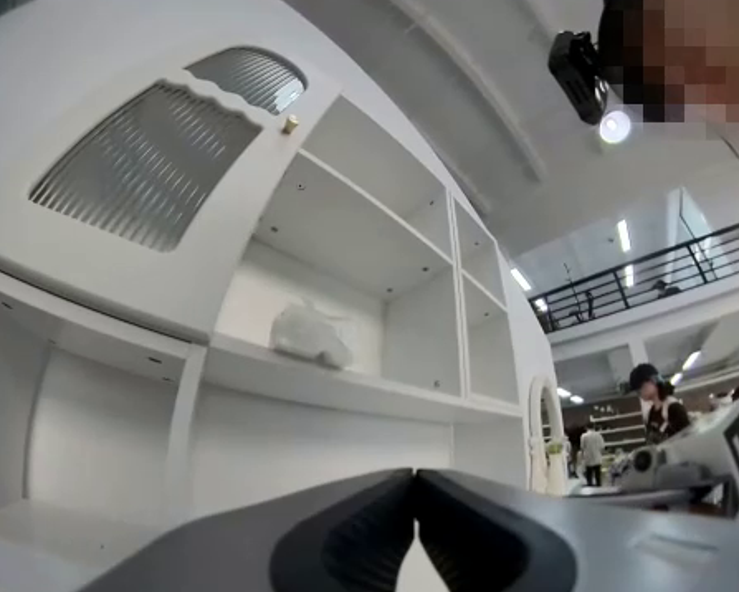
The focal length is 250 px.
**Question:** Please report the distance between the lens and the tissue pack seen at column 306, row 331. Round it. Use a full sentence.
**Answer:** The range from the camera to the tissue pack seen at column 306, row 331 is 26 centimetres.

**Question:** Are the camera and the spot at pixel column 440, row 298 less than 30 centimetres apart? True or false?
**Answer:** false

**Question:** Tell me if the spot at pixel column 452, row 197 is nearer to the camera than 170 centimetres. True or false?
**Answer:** true

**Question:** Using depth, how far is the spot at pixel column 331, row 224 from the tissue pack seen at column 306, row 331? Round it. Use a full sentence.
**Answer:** The distance separating the spot at pixel column 331, row 224 and the tissue pack seen at column 306, row 331 is roughly 31 centimetres.

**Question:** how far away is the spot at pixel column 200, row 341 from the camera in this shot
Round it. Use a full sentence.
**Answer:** Measured from the camera, the spot at pixel column 200, row 341 is 21 centimetres away.

